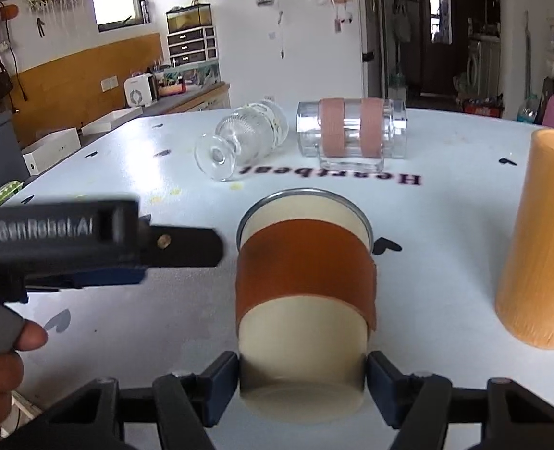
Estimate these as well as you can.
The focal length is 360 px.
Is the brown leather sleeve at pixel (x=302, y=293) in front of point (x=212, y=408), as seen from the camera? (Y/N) N
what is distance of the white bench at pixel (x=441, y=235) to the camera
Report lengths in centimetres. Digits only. 27.4
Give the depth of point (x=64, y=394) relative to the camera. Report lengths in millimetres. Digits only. 183
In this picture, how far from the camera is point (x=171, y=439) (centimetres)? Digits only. 5.9
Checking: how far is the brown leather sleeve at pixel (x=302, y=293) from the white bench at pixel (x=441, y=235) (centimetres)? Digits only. 20.1
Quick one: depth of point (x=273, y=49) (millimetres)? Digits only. 2423
